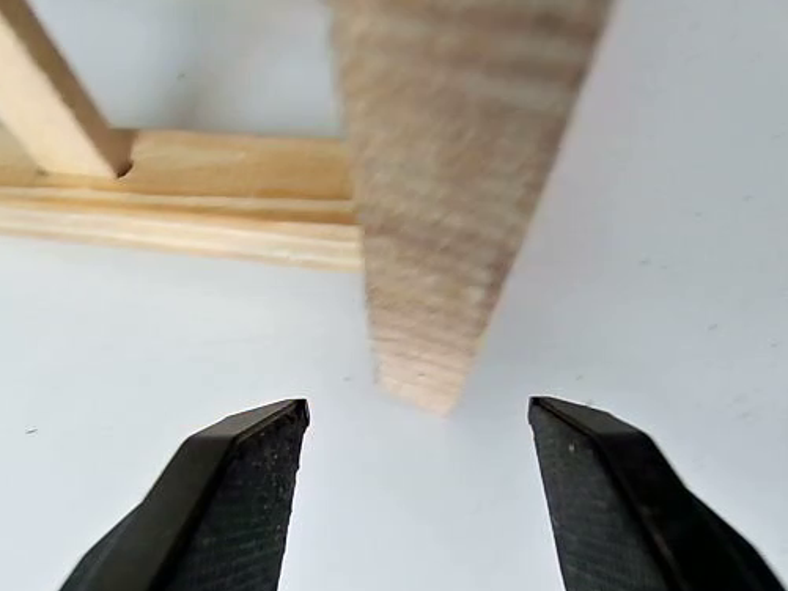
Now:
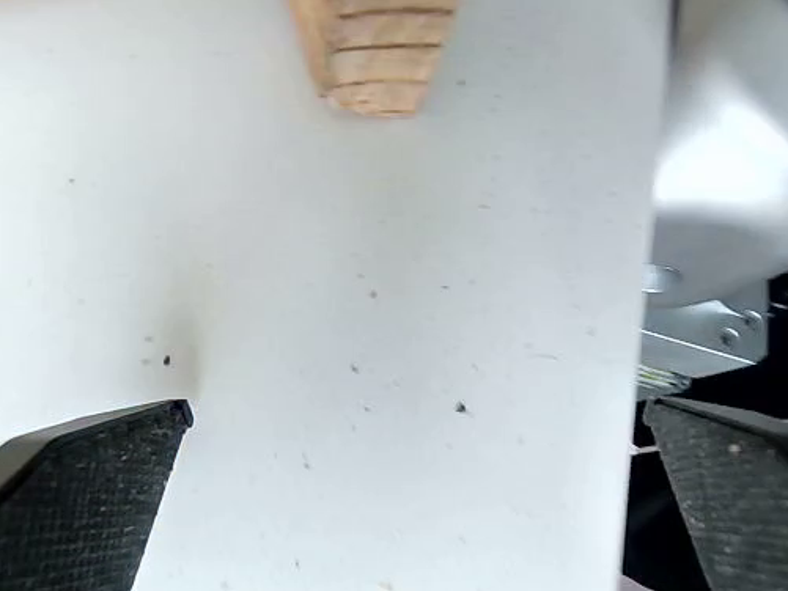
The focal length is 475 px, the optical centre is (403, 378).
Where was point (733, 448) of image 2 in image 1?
on the gripper
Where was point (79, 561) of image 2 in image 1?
on the gripper
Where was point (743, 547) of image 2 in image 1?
on the gripper
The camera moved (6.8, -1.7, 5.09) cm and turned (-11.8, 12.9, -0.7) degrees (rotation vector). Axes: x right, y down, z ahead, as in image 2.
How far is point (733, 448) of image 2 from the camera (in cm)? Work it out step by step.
In image 1: it moves with the camera, so can't triangulate
Estimated depth ~ 7.4 cm
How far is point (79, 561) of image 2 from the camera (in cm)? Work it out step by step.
In image 1: it moves with the camera, so can't triangulate
Estimated depth ~ 6.7 cm
